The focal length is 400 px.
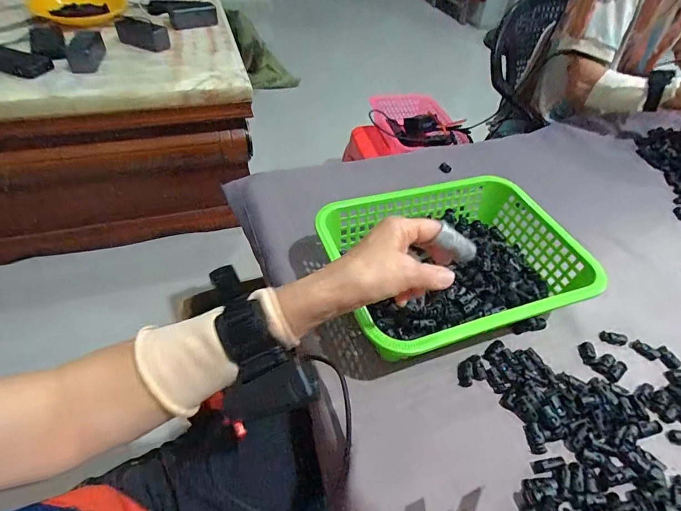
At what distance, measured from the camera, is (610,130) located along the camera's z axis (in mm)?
853

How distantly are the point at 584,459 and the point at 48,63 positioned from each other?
1.266 meters

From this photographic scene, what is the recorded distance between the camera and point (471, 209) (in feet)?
1.923

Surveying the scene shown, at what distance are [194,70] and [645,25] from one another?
98.7 centimetres

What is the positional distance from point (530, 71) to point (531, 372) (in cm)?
89.1

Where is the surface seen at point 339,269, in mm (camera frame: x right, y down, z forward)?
(0, 10, 297)

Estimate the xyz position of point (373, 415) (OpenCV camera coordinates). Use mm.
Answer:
(34, 163, 408)

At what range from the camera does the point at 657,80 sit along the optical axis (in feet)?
2.518

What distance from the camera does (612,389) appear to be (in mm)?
435

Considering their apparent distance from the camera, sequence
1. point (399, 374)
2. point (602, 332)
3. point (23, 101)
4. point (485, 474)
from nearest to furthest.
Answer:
point (485, 474) < point (399, 374) < point (602, 332) < point (23, 101)

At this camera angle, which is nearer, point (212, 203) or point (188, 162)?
point (188, 162)

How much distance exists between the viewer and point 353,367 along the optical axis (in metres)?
0.438

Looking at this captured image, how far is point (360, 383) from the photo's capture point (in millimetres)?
429

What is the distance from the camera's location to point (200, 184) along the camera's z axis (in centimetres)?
113.3

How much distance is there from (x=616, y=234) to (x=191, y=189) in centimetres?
101.0

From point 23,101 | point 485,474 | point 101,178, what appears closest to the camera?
point 485,474

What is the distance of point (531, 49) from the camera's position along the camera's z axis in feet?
3.446

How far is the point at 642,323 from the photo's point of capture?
50.8cm

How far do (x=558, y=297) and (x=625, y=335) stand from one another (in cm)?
14.4

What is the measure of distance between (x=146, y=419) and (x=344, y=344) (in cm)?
21.9

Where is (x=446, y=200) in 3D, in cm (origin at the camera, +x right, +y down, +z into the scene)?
(14.9, -7.7, 56.2)

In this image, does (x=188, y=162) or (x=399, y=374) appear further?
(x=188, y=162)

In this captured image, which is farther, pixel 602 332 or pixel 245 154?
pixel 245 154
